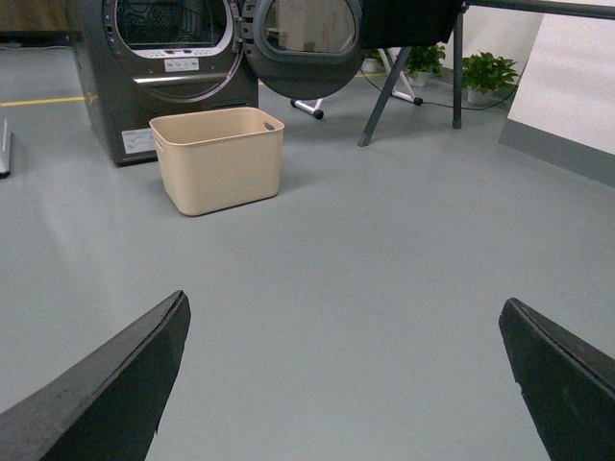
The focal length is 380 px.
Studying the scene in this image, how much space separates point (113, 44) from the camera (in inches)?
47.47

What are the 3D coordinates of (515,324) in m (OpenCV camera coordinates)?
(0.051, 0.022, 0.094)

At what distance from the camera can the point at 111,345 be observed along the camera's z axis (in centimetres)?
7.7

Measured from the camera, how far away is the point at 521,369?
90 mm

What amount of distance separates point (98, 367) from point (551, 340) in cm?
9.2

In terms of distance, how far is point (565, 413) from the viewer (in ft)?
0.257

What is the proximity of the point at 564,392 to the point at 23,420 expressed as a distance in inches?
3.92

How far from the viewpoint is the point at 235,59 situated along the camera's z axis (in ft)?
4.683

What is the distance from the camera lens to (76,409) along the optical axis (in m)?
0.061

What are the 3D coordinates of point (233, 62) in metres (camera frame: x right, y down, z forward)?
(-0.277, -0.648, 1.428)

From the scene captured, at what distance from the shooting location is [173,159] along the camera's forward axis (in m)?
1.095

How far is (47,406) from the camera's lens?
0.202 feet

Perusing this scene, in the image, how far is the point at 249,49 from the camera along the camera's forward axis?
4.579 feet

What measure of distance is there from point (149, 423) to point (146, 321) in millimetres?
22

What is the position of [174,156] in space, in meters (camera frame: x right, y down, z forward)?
(-0.377, -0.227, 1.087)
